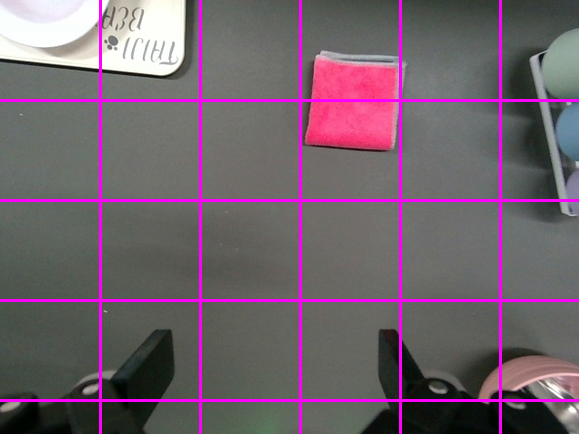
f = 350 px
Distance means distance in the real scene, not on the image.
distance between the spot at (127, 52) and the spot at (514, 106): 536 mm
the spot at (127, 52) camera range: 487 mm
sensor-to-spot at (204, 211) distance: 533 mm
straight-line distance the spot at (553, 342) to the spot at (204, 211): 573 mm
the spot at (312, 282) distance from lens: 546 mm
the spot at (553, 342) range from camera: 535 mm
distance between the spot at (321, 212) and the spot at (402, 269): 150 mm
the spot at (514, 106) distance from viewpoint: 465 mm
